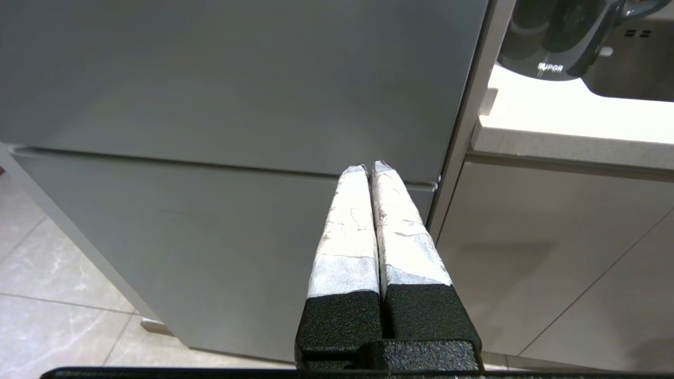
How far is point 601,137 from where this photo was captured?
1.379 ft

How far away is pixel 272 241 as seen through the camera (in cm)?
49.0

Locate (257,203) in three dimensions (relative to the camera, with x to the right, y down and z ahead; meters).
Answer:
(-0.102, 0.013, 0.434)

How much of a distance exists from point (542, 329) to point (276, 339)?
60.6 cm

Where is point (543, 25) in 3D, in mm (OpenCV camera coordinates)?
(276, -228, 457)

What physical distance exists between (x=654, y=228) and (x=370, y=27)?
1.809ft

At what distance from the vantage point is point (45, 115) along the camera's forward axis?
0.36 m

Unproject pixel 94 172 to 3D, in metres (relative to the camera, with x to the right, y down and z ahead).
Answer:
(-0.296, -0.026, 0.412)

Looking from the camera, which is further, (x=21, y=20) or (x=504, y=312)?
(x=504, y=312)

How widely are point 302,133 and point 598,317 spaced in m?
0.76

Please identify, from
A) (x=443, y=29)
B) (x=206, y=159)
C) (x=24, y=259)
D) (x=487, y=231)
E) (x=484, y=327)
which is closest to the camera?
(x=443, y=29)

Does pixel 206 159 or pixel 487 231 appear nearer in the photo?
pixel 206 159

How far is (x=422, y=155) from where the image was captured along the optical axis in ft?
1.21

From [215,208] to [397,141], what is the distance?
0.25 meters

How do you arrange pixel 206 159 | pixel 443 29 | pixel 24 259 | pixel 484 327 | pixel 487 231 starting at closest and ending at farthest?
pixel 443 29, pixel 206 159, pixel 487 231, pixel 484 327, pixel 24 259

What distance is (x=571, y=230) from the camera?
53.8 cm

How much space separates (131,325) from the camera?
1080 mm

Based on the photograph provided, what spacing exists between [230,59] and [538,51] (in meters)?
0.42

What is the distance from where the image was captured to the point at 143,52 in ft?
0.99

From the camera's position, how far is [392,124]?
1.121 feet

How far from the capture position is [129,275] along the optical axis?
1.939 ft

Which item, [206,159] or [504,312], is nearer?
[206,159]

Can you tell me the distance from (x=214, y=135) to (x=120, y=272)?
1.266 ft
